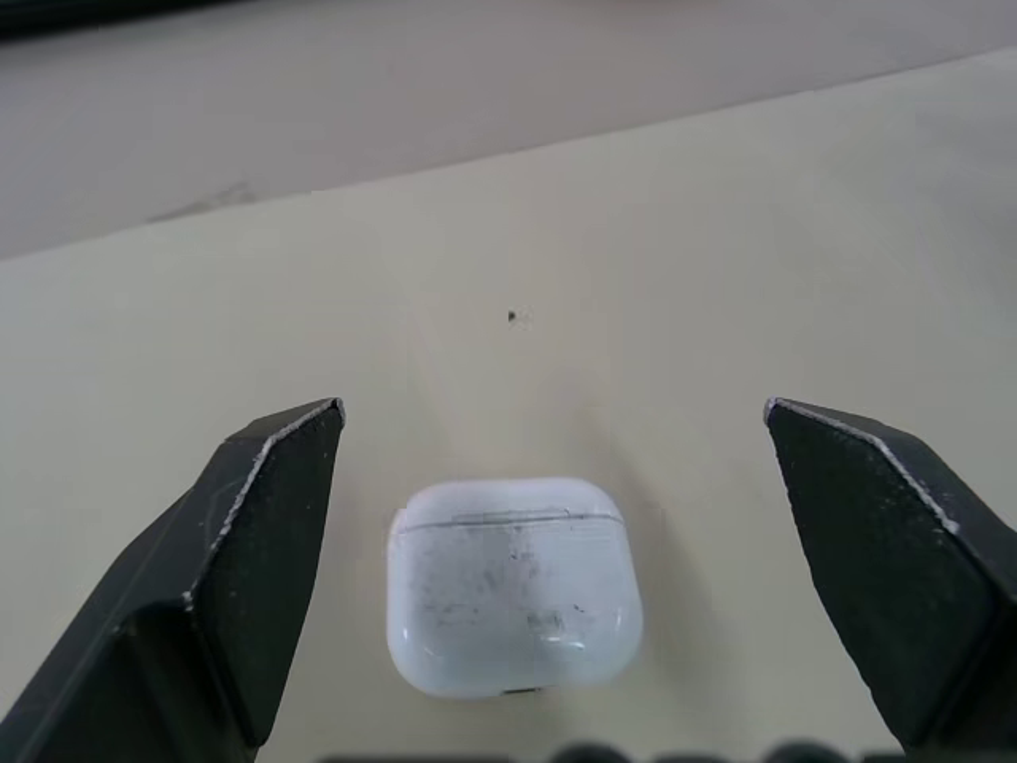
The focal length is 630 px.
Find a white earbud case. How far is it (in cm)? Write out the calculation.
Position in the image: (515, 584)
Opposite edges: (386, 592), (637, 583)
Span in the image = sqrt((637 - 386)^2 + (592 - 583)^2) = 251 px
Actual span ≈ 5.2 cm
Depth = focal length * actual span / span in the image = 630 * 5.2 / 251 = 13.1 cm
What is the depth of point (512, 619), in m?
0.13
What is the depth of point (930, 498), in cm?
6.6
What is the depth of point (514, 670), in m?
0.12
